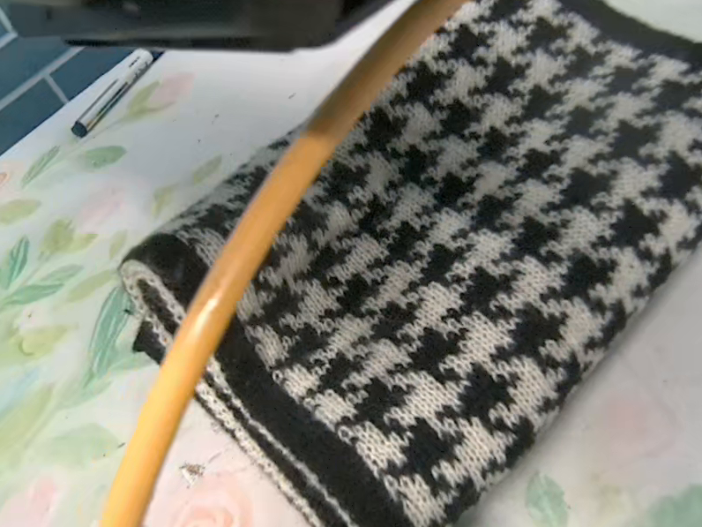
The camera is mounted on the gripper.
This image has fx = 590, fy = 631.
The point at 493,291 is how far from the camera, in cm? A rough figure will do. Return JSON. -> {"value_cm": 19}
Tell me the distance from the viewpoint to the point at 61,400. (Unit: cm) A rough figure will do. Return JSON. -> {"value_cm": 32}
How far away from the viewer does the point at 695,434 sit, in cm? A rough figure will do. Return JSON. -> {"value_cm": 19}
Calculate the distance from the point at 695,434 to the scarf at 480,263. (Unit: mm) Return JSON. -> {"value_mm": 91}
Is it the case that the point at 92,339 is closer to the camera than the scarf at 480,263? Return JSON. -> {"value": false}
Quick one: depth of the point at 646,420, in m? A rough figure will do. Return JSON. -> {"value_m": 0.20}
